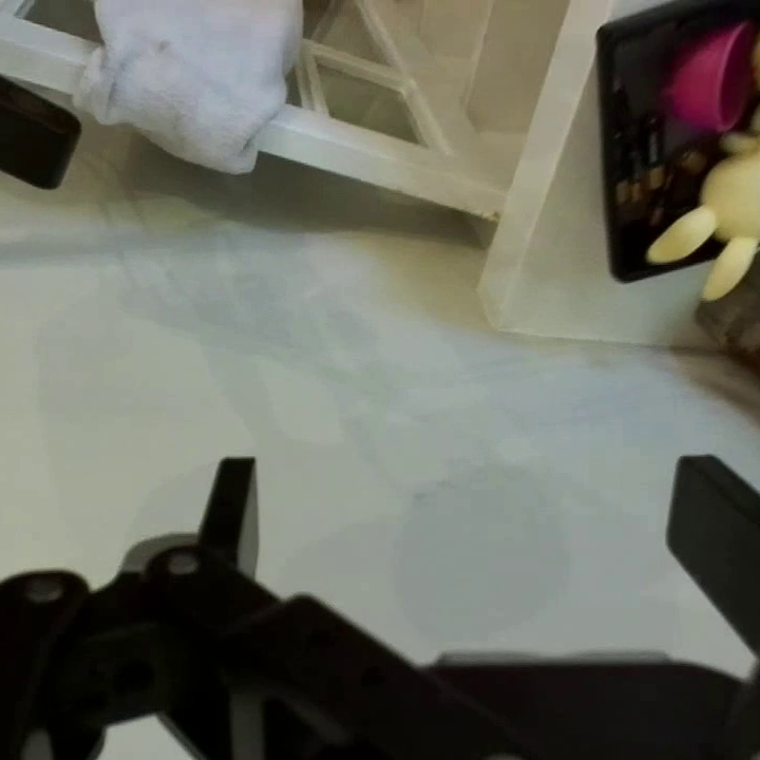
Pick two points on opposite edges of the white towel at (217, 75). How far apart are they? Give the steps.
Real size: about 14.1 cm
Edges: (97, 49), (285, 91)
Size in the image = sqrt((285 - 97)^2 + (91 - 49)^2) = 193 px
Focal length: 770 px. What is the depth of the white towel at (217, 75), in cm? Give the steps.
Depth = focal length * real size / size in the image = 770 * 14.1 / 193 = 56.3 cm
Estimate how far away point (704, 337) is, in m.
0.63
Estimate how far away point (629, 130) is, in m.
0.50
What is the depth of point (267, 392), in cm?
52.1
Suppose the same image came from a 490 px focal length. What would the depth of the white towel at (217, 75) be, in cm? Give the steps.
Depth = focal length * real size / size in the image = 490 * 14.1 / 193 = 35.8 cm
